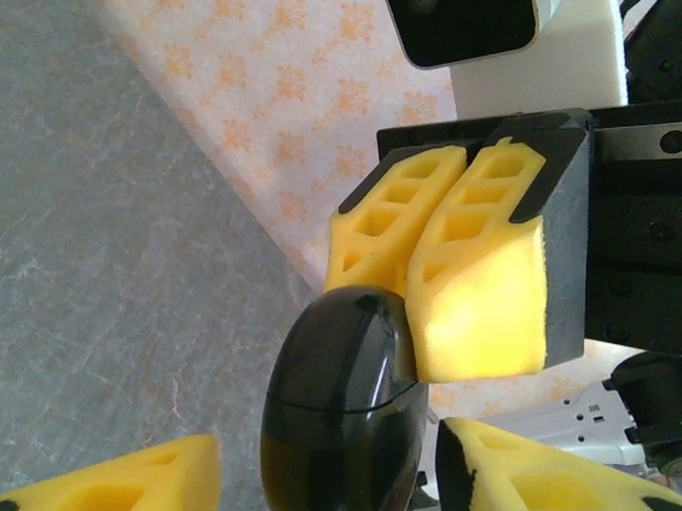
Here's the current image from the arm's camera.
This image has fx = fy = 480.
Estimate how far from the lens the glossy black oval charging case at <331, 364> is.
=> around 7.5 cm
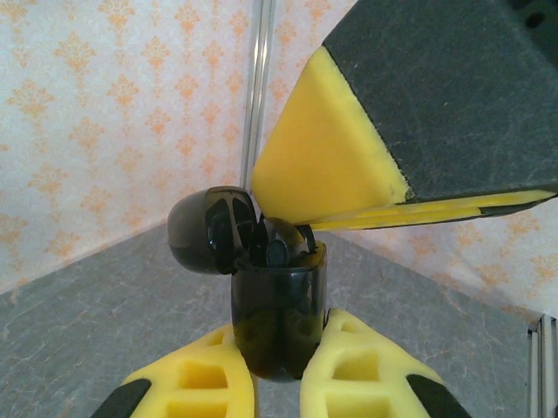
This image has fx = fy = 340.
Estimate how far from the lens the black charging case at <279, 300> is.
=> around 6.7 cm
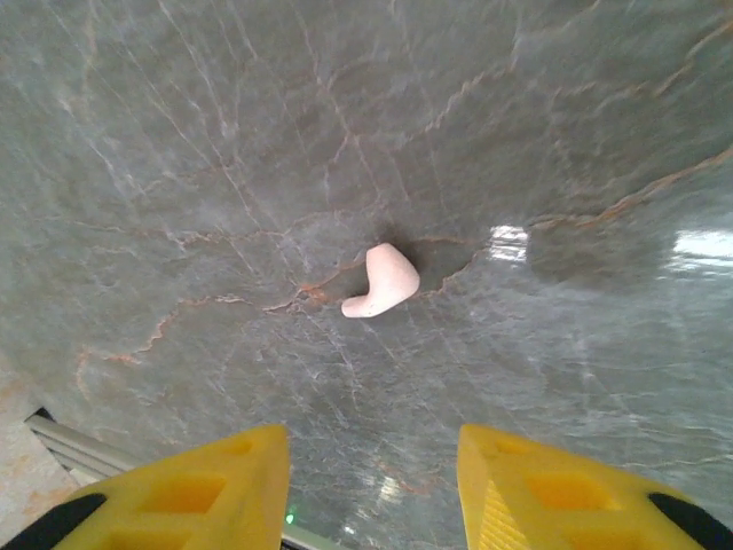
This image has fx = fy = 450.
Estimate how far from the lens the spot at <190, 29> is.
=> around 11.3 cm
